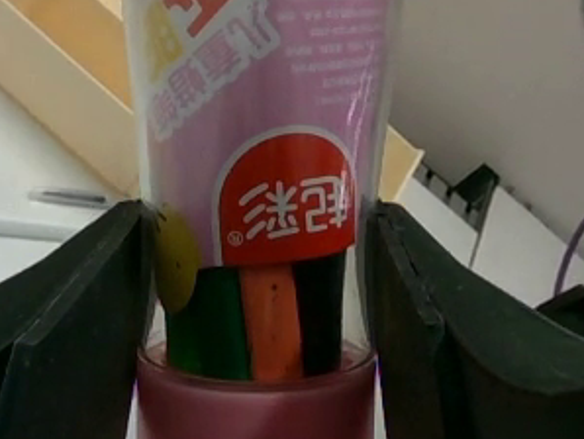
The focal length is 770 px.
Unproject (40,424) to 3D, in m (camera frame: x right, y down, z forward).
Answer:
(-0.028, 0.023, 0.089)

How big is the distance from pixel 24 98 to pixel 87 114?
5.8cm

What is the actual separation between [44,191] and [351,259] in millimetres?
464

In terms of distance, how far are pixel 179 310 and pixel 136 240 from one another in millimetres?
16

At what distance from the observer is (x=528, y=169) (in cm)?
88.1

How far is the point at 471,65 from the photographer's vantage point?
82.8 centimetres

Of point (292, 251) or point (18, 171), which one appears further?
point (18, 171)

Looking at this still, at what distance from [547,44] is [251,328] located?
0.743 metres

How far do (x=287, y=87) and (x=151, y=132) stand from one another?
25 millimetres

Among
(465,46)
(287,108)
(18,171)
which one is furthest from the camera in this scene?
(465,46)

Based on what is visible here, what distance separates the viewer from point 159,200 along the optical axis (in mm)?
127

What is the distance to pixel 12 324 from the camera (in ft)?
0.290

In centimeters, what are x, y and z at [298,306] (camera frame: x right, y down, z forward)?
(0.1, 1.3, 12.4)

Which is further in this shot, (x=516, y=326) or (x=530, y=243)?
(x=530, y=243)

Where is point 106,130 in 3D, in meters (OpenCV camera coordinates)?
(-0.134, -0.065, 0.551)

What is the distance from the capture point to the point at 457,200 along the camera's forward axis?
883 millimetres

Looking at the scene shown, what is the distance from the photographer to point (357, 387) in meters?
0.129

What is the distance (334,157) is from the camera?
0.122 m

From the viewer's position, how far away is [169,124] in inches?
4.79

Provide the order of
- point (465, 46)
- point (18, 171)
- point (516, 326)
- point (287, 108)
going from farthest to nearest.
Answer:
point (465, 46), point (18, 171), point (287, 108), point (516, 326)

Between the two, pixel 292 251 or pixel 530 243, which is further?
pixel 530 243

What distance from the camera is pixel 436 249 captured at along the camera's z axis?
0.115 metres

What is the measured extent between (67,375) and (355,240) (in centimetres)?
5.1
